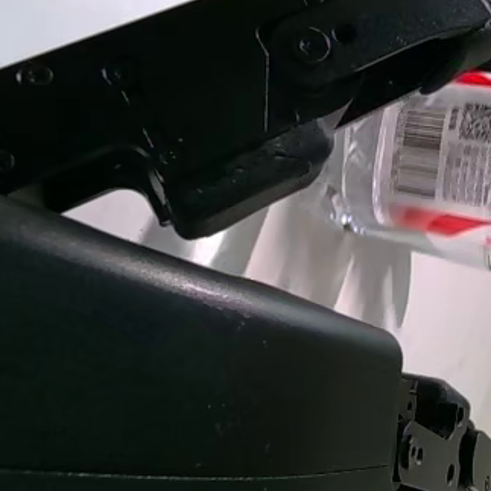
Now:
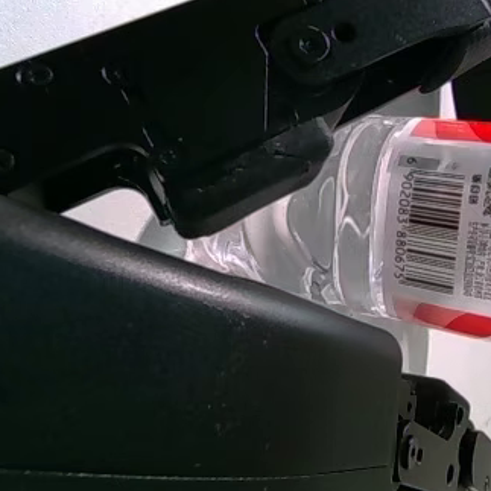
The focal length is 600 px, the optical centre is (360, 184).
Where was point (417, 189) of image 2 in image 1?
[409, 119]
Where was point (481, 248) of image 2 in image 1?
[456, 162]
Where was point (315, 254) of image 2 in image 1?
[327, 171]
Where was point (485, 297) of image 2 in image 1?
[459, 200]
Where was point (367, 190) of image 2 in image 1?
[370, 120]
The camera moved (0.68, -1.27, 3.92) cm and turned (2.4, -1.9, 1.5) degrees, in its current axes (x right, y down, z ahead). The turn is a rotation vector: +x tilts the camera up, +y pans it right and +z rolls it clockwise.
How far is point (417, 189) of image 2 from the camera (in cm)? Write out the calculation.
In image 1: (409, 119)
Lens distortion: small
Corrected for the turn = (409, 119) rotated by (-2.4, 1.9, -1.5) degrees = (427, 143)
Shift in y = 143 − 189 = -46 px
Pixels from centre = 143 − 184 = -41 px
Depth = (focal length × move down − pixels from centre × move ahead) / shift = (600 × (-1.27) − (-41) × 3.92) / (-46) = (-762 − (-160.72)) / (-46) = -601.28 / (-46) = 13.1 cm
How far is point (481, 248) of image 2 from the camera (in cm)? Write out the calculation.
In image 1: (456, 162)
Lens distortion: small
Corrected for the turn = (456, 162) rotated by (-2.4, 1.9, -1.5) degrees = (476, 184)
Shift in y = 184 − 248 = -64 px
Pixels from centre = 184 − 184 = 0 px
Depth = (focal length × move down − pixels from centre × move ahead) / shift = (600 × (-1.27) − 0 × 3.92) / (-64) = (-762 − 0) / (-64) = -762 / (-64) = 11.9 cm
